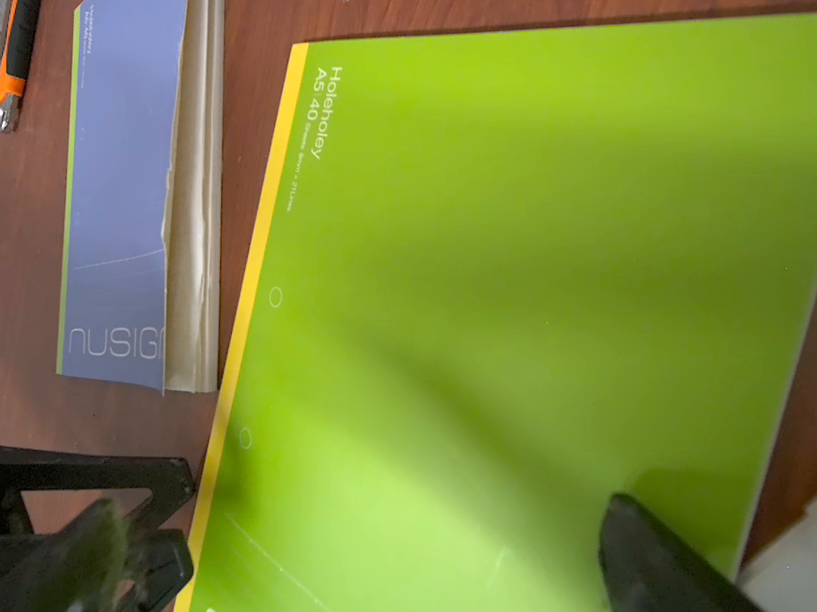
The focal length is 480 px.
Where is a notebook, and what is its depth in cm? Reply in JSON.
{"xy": [548, 210], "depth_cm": 11.3}
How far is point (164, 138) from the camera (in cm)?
21.2
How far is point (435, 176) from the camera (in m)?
0.133
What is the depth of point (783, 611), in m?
0.082
